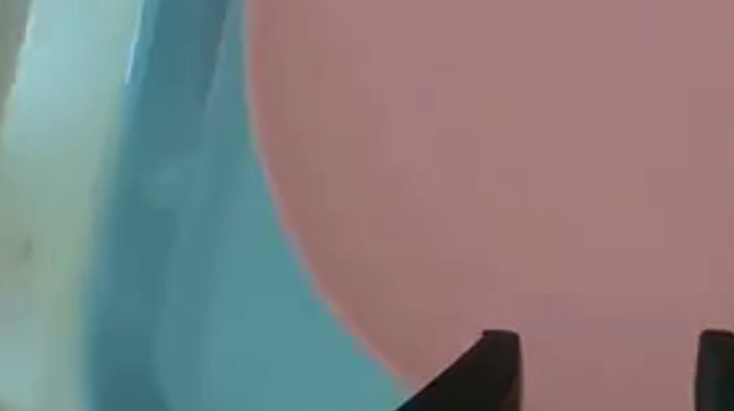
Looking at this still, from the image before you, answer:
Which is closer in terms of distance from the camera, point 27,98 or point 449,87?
point 449,87

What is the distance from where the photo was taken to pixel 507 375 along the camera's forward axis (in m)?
0.092

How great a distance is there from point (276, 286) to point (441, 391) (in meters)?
0.225

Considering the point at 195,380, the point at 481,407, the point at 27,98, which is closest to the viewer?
the point at 481,407

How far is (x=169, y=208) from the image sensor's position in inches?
13.30

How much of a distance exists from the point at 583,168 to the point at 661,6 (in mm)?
50

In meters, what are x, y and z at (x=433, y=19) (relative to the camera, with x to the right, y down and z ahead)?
(0.022, -0.057, 0.265)

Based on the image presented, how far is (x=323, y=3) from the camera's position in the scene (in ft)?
0.930

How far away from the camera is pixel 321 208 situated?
0.281 m

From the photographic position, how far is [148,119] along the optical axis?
0.335 metres

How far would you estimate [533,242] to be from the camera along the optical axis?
0.245 meters

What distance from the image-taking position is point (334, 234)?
0.911 ft

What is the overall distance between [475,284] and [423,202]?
31 mm

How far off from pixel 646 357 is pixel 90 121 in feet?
0.823

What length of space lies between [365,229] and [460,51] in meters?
0.063

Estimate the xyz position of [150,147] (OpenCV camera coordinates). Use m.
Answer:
(-0.078, -0.021, 0.336)

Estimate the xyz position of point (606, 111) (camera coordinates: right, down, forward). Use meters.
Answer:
(0.067, -0.027, 0.231)

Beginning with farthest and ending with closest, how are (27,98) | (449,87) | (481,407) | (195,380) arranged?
(27,98) > (195,380) > (449,87) > (481,407)

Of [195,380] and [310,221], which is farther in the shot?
[195,380]

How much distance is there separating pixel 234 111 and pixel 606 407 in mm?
172

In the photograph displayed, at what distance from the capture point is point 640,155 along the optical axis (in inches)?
8.87

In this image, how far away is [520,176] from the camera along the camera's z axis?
0.814 feet

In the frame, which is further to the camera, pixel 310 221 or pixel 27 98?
pixel 27 98
